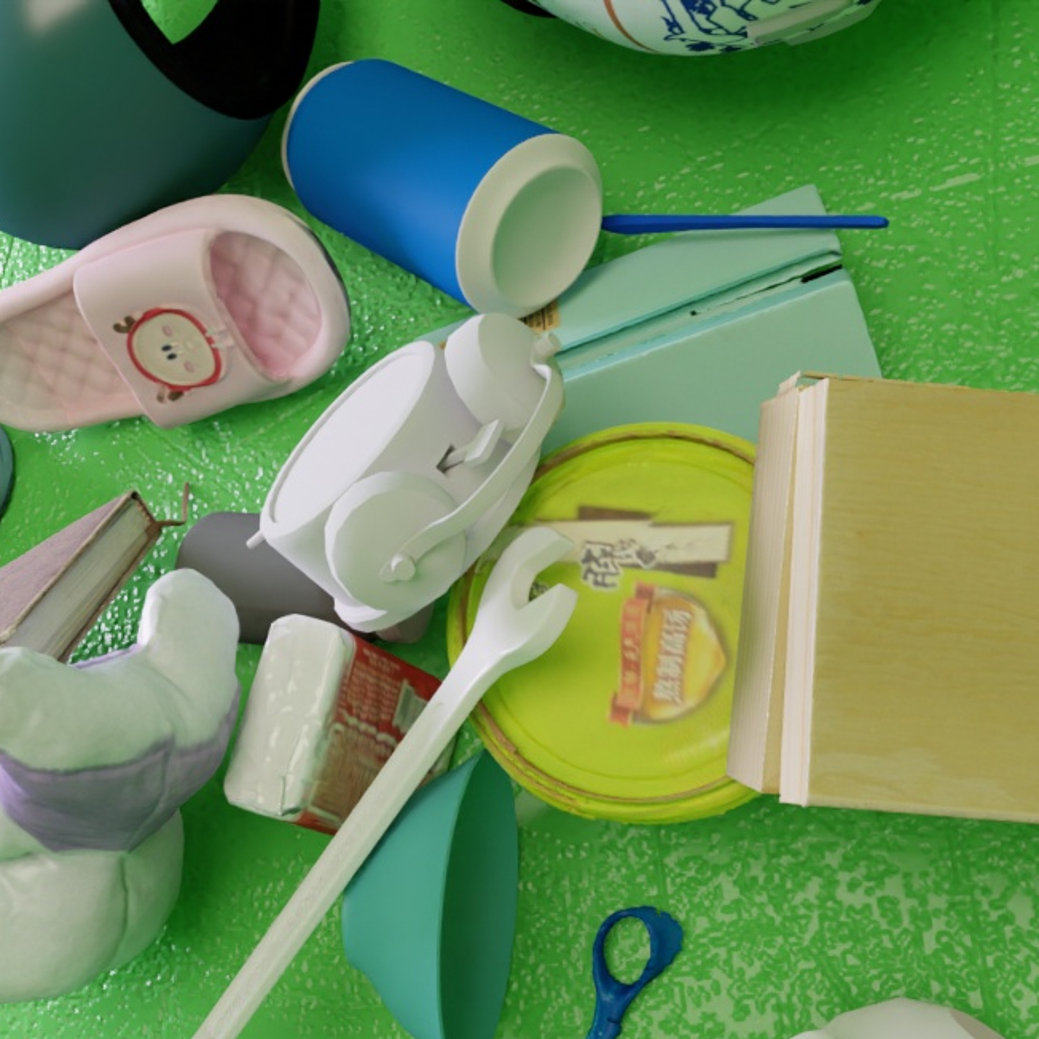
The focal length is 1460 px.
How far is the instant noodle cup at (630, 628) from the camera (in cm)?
54.9
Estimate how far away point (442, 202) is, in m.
0.605
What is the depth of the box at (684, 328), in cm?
61.8
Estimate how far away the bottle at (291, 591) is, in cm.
64.7
